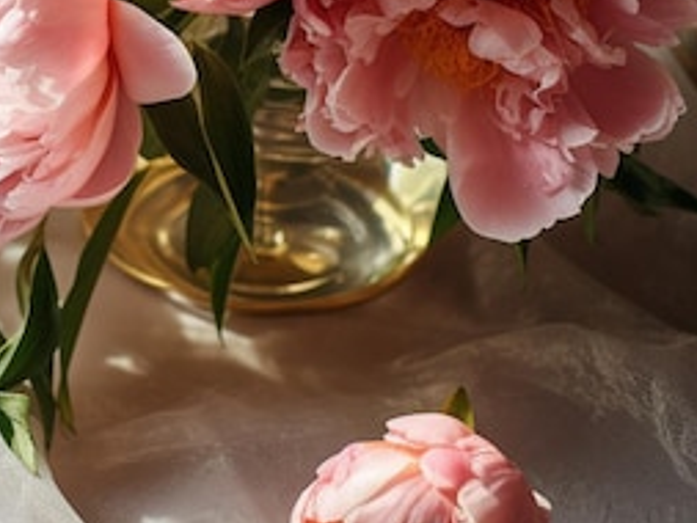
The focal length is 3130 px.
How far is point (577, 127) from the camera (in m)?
0.95
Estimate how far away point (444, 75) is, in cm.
95.9
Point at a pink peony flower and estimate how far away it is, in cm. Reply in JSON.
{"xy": [502, 4], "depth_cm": 94.7}
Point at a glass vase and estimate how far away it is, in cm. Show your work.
Location: (290, 221)
Opposite edges: (114, 240), (436, 207)
Size in the image = √((436 − 114)² + (240 − 207)²) = 324 px
Real size ≈ 12.0 cm
Depth = focal length × real size ÷ size in the image = 3130 × 12.0 ÷ 324 = 115.9 cm
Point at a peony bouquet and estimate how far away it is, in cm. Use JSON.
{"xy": [166, 39], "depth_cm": 95.5}
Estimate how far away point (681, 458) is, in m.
1.04
